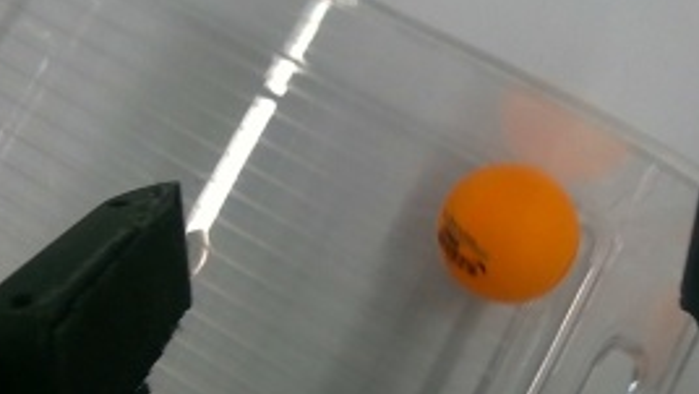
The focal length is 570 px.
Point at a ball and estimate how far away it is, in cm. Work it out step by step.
Position in the image: (509, 233)
Endpoints: (508, 163), (508, 303)
Size in the image = 303 − 163 = 140 px
Physical size ≈ 3.9 cm
Distance = focal length × physical size / size in the image = 570 × 3.9 / 140 = 15.9 cm
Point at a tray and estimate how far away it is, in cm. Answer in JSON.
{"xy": [92, 95], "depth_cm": 20.7}
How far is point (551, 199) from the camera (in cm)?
15.3
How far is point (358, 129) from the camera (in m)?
0.200
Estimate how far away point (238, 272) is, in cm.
19.6
